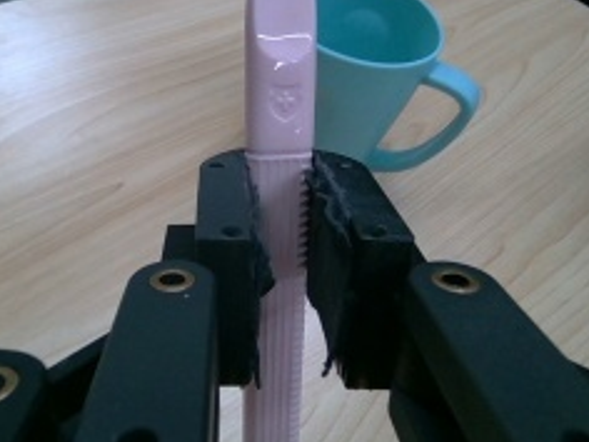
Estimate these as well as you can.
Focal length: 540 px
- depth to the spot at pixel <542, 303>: 32.2 cm.
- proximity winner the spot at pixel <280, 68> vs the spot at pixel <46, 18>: The spot at pixel <280, 68>.
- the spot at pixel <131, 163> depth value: 30.3 cm.
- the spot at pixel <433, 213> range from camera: 34.1 cm.
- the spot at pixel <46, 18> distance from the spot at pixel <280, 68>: 33.9 cm.
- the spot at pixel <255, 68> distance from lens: 9.3 cm.
